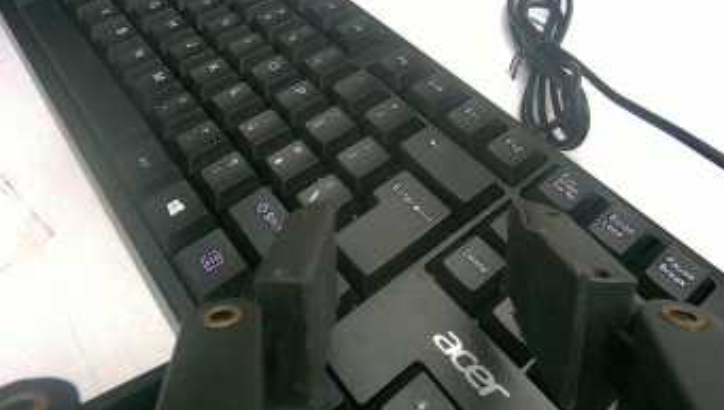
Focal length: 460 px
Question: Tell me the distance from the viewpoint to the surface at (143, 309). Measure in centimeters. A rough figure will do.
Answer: Its depth is about 15 centimeters.

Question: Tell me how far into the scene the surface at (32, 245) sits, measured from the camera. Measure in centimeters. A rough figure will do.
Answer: The camera is 16 centimeters from the surface at (32, 245).

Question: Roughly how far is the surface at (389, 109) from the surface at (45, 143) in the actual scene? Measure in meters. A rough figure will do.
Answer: Roughly 0.14 meters.

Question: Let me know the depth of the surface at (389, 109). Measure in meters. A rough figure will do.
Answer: It's about 0.16 meters away.

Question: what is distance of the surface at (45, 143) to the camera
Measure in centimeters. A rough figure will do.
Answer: About 19 centimeters.

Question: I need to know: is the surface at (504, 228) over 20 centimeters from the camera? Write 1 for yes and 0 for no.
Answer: 0

